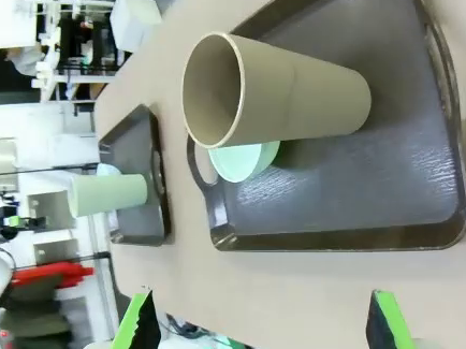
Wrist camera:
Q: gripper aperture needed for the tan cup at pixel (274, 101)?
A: 7.3 centimetres
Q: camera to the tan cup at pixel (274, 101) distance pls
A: 26.5 centimetres
